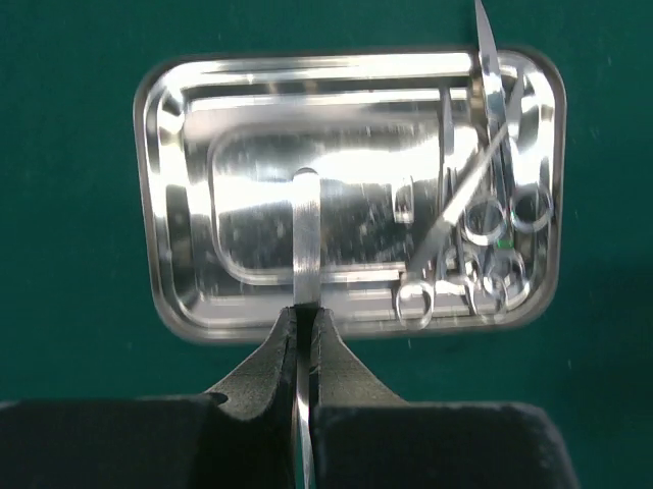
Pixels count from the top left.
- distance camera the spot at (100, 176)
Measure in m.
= 0.234
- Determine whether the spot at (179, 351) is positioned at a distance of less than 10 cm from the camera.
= no
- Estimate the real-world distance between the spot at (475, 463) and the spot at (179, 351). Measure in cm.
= 25.0
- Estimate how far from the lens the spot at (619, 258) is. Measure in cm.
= 24.8
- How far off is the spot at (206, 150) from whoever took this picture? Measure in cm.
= 23.3
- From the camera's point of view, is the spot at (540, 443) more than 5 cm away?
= no
